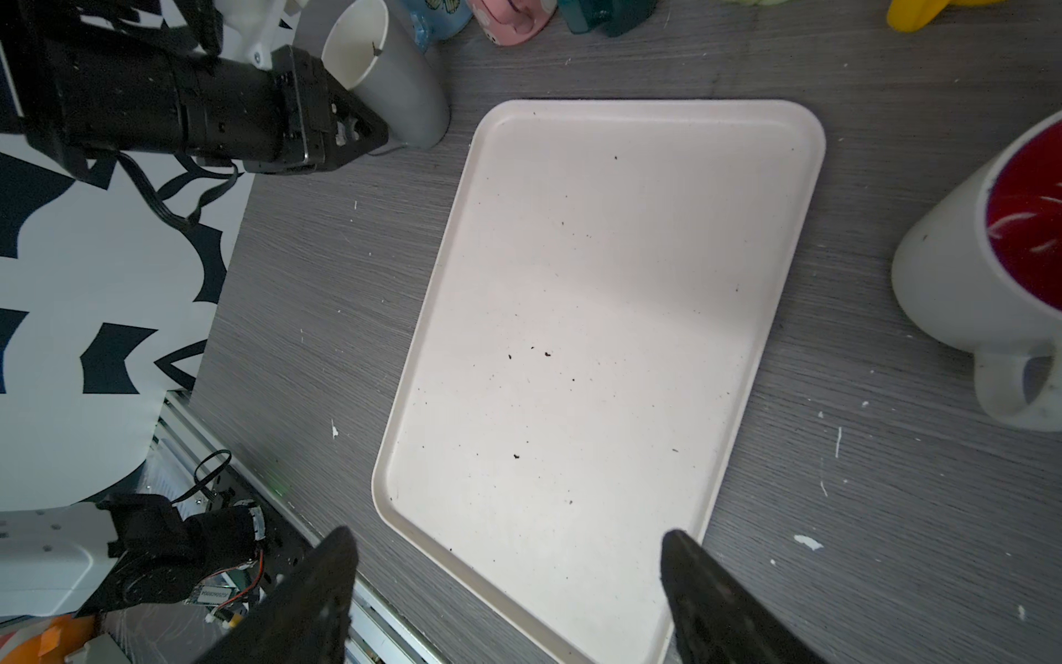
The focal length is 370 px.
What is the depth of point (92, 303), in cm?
50.1
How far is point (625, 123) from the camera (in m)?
0.297
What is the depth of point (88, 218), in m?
0.479
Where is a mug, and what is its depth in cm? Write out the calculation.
Pixel: (400, 102)
Edge pixels: (358, 97), (421, 53)
Size in the image = sqrt((421 - 358)^2 + (97 - 53)^2) = 77 px
Real size ≈ 6.8 cm
Depth = focal length * real size / size in the image = 370 * 6.8 / 77 = 32.7 cm
